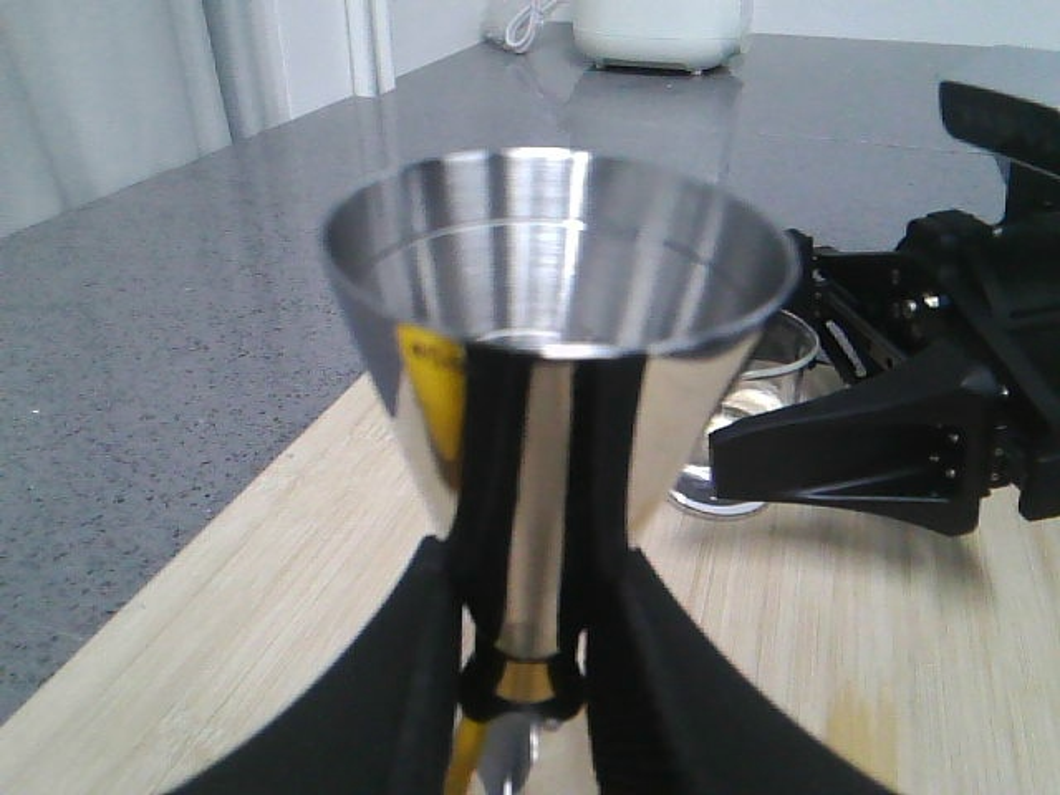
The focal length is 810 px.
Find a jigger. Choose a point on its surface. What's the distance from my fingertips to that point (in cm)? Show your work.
Where the fingertips would meet: pixel (528, 596), depth ≈ 11.6 cm
Jigger: pixel (557, 307), depth ≈ 10.9 cm
Ahead = object depth - fingertip depth = 10.9 - 11.6 = -0.7 cm
Right of the fingertips ≈ 0.4 cm
Down from the fingertips ≈ -4.1 cm
Straight-line distance = √(ahead² + right² + down²) = √((-0.7)² + 0.4² + (-4.1)²) = 4.2 cm
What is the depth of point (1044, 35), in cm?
112.1
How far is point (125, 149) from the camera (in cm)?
63.0
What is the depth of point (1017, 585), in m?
0.255
